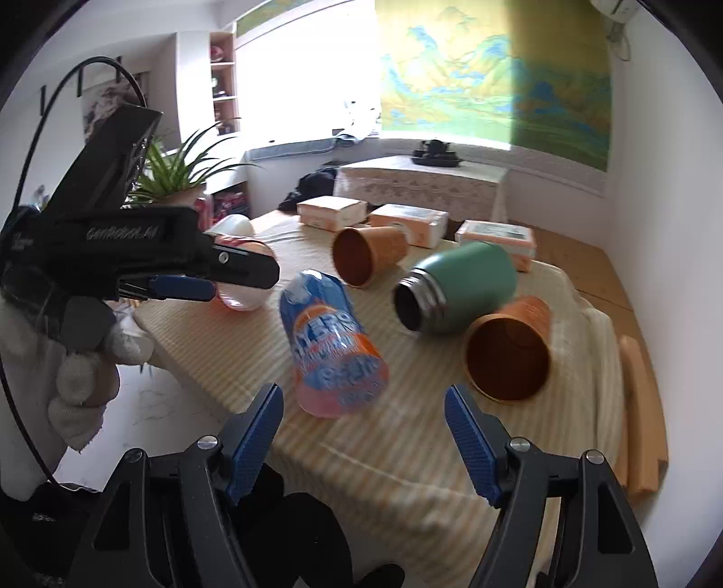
For the point at <429, 473> versus the point at <540, 116>, closer to the camera is the point at <429, 473>.
As far as I can tell, the point at <438, 228> is 42.6 cm from the camera.
Relative to the camera, the point at <401, 338> sits at a depth of 26.9 cm.
